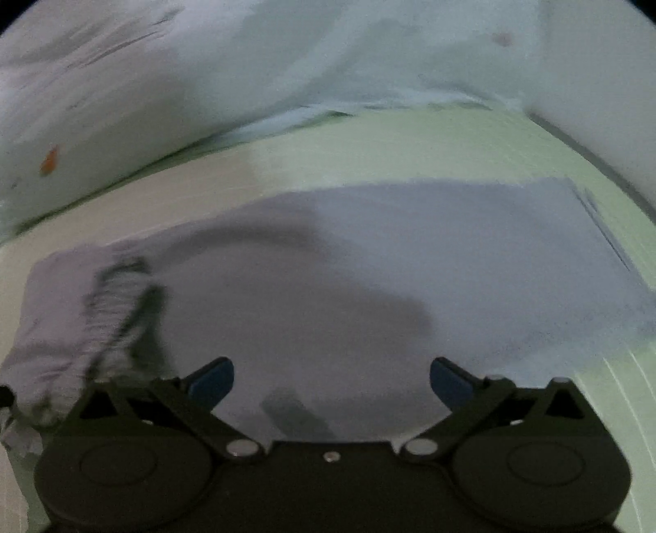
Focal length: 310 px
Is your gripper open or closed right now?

Your gripper is open, with its two fingertips spread apart.

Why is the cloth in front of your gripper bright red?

The cloth isn't bright red; it is a greyish, slightly purple colour.

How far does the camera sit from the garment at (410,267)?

0.240 meters

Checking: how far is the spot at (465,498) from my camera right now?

0.039 meters

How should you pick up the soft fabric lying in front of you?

Pinch a fold or bunched edge gently.

